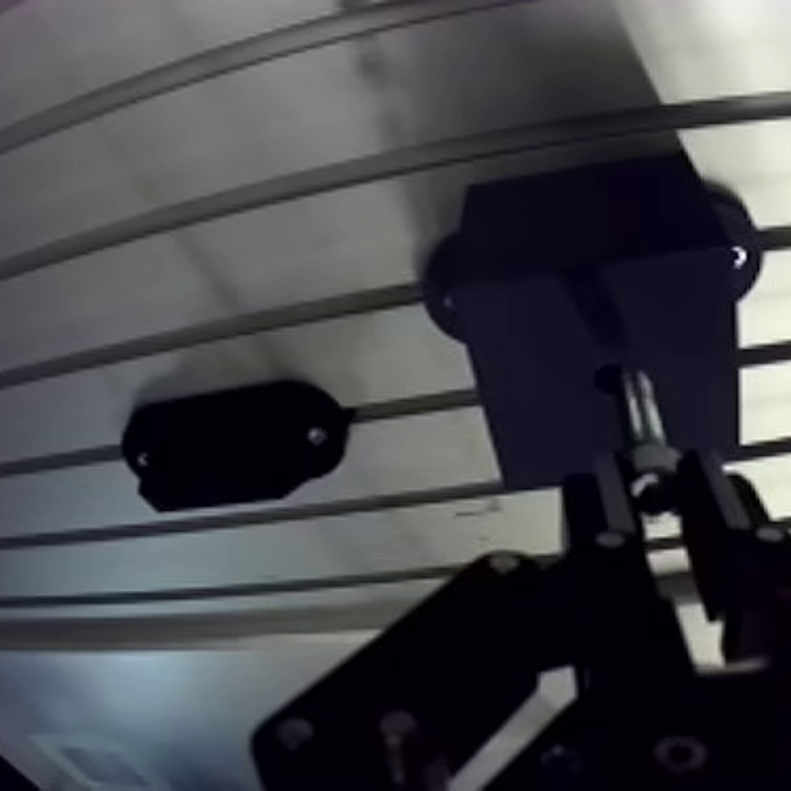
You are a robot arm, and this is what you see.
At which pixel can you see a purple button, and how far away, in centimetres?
no purple button in this image

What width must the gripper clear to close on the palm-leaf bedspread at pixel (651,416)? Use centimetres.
palm-leaf bedspread not found

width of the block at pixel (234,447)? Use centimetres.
4.5

